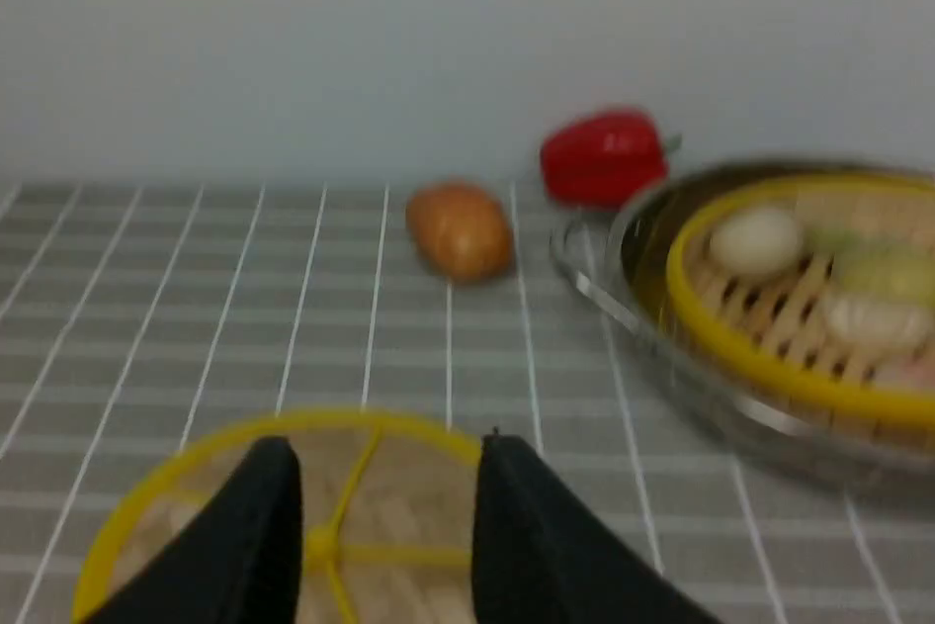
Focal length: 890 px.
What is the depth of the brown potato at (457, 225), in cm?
57.9
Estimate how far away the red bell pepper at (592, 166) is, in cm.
60.1
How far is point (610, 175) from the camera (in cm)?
60.3
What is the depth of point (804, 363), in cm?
45.0
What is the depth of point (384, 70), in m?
0.623
